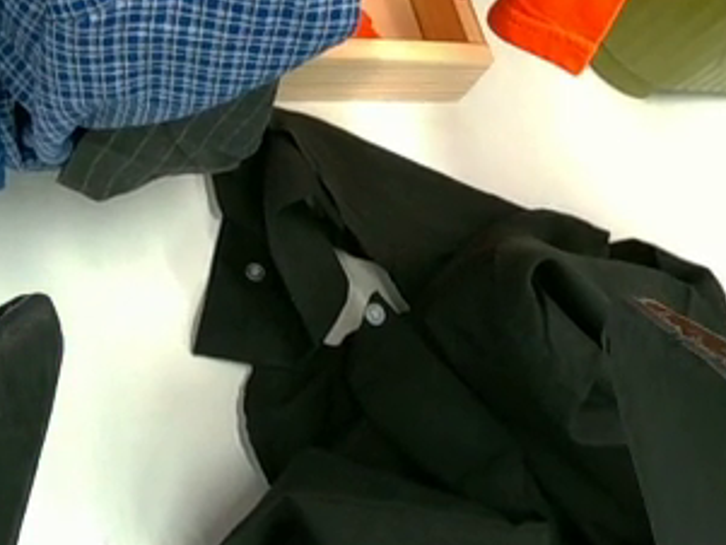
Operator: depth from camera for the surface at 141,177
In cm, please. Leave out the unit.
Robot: 42.6
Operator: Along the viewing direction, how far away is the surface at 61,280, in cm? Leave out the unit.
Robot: 51.3
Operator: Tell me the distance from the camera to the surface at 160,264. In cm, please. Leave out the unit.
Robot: 54.1
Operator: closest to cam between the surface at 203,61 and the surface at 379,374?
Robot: surface at 203,61
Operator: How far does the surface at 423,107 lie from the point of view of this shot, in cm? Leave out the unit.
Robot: 67.7
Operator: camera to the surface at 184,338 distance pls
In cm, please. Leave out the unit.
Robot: 52.8
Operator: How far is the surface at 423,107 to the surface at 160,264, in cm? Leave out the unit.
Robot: 23.9
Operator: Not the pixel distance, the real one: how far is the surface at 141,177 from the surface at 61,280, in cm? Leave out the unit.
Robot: 11.8
